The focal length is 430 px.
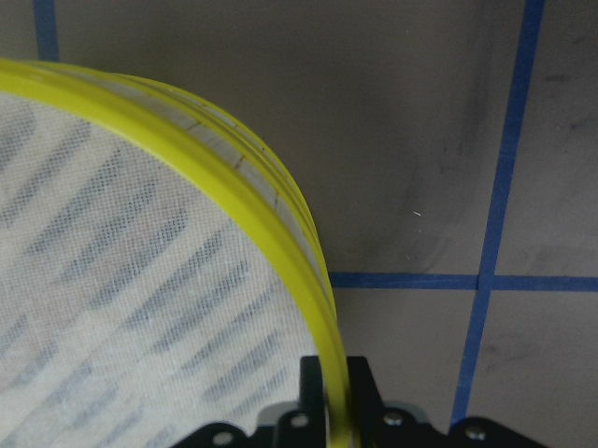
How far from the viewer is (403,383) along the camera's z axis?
0.916ft

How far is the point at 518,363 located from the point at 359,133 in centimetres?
18.4

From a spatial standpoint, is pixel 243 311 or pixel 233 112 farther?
pixel 233 112

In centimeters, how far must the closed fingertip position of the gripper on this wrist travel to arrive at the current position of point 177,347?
5.9

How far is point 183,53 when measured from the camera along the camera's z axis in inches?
8.39

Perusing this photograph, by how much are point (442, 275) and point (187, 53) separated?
0.614 feet

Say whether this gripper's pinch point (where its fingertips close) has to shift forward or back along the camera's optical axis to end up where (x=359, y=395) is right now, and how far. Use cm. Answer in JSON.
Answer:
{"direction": "back", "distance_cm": 3.0}

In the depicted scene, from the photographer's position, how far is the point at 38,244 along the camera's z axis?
0.147m

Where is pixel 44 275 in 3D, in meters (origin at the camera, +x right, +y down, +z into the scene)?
(-0.091, 0.019, 0.150)

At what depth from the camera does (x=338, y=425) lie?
0.135 metres

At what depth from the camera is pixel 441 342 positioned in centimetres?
27.2

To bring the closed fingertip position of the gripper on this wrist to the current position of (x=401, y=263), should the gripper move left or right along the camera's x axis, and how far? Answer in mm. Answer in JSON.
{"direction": "right", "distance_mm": 46}

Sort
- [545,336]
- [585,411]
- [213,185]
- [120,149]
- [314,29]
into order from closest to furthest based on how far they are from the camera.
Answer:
[213,185]
[120,149]
[314,29]
[545,336]
[585,411]

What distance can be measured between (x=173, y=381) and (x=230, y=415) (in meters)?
0.027

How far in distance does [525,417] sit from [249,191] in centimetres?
28.6

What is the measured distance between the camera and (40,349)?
0.157m

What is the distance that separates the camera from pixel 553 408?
29.3cm

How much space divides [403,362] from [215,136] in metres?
0.209

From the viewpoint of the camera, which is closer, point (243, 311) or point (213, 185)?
point (213, 185)

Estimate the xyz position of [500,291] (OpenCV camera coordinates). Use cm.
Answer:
(11.9, 4.3, 26.3)

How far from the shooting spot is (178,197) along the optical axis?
0.475ft

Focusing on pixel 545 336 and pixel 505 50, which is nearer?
pixel 505 50

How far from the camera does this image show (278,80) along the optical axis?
0.220m

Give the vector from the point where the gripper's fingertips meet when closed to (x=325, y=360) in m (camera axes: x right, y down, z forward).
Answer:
(-0.005, -0.020, -0.035)

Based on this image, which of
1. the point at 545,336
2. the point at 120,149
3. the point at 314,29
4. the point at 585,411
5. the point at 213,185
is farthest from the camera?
the point at 585,411

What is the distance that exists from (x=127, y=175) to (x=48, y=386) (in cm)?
8.9

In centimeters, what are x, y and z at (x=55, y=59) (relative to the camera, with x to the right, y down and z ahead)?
(-12.2, -7.9, 21.0)
